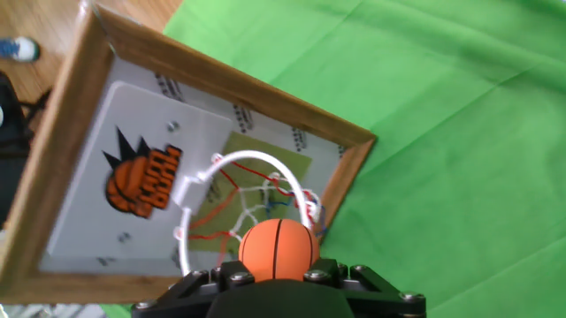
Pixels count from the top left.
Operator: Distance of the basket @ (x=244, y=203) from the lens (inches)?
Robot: 15.9 inches.
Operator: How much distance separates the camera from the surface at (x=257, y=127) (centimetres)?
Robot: 38.4 centimetres.
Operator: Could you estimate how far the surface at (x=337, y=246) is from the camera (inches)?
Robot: 20.9 inches.
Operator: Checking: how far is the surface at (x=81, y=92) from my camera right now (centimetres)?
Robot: 27.5 centimetres.
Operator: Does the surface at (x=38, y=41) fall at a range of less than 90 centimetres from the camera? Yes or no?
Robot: No.
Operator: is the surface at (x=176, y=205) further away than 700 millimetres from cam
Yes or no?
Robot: No.
